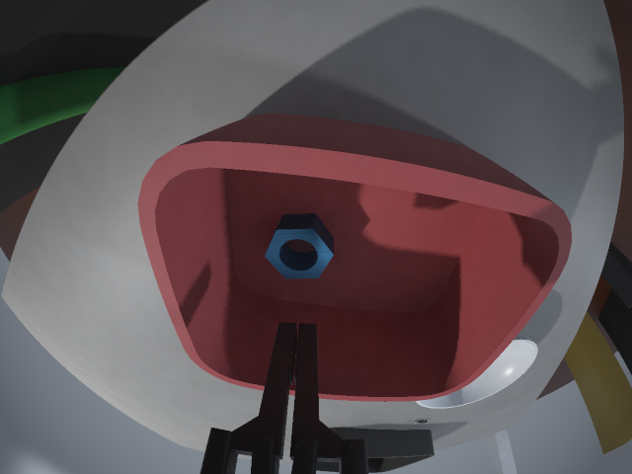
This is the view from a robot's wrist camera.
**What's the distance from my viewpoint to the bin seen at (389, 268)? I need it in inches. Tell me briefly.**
I'd estimate 6.3 inches.

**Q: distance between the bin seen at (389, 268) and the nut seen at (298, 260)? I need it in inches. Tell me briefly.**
2.2 inches or so.

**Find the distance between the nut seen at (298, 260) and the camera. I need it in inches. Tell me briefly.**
Maybe 5.9 inches.

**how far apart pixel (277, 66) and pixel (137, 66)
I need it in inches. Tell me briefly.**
About 3.3 inches, straight-line.

